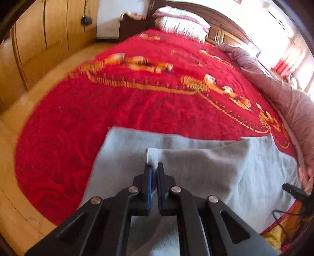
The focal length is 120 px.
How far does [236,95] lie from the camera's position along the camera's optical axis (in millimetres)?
325

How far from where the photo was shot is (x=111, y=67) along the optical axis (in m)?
0.265

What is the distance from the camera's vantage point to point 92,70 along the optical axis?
255mm

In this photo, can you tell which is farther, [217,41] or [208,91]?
[217,41]

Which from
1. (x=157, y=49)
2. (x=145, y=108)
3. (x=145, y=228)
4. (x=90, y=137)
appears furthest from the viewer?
(x=157, y=49)

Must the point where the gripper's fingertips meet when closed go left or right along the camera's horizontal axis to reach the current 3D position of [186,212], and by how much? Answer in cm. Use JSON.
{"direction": "right", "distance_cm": 1.9}

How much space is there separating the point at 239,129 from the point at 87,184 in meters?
0.295

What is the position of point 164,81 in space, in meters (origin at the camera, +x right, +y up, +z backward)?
(0.028, 0.120, -0.255)

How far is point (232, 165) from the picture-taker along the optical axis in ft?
0.367

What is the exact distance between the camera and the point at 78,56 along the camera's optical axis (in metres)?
1.255

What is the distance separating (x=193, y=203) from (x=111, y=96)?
0.656ft

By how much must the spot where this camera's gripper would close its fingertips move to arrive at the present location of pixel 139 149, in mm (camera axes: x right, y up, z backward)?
(-14, 17, -13)

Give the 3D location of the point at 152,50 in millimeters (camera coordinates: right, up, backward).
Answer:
(2, 348, -410)

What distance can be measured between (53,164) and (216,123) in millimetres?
280

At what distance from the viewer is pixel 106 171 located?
0.124 m

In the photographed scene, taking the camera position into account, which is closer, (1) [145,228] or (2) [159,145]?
(1) [145,228]

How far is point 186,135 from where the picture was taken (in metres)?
0.176

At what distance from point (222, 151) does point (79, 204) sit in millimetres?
188

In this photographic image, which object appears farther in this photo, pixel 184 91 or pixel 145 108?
pixel 184 91

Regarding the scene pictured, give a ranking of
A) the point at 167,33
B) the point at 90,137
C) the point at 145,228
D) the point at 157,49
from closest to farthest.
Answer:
the point at 145,228
the point at 90,137
the point at 157,49
the point at 167,33

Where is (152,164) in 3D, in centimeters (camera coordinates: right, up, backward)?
(0.0, -3.0, -11.6)

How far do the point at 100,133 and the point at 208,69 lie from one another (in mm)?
472

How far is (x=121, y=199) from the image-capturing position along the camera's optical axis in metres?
0.065

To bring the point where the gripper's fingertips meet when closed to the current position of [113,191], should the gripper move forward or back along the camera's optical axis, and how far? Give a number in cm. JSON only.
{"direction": "back", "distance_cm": 1.9}

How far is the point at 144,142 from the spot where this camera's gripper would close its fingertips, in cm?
3.3

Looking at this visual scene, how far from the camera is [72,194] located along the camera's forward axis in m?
0.103

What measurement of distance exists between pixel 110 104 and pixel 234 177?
205 millimetres
